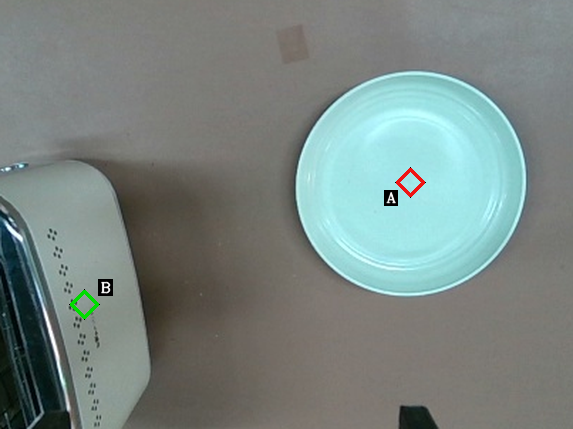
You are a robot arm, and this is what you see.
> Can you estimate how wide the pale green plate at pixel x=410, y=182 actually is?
About 204 mm across.
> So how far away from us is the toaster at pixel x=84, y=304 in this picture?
Close to 407 mm.
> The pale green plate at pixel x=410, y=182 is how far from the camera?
It's roughly 498 mm from the lens.
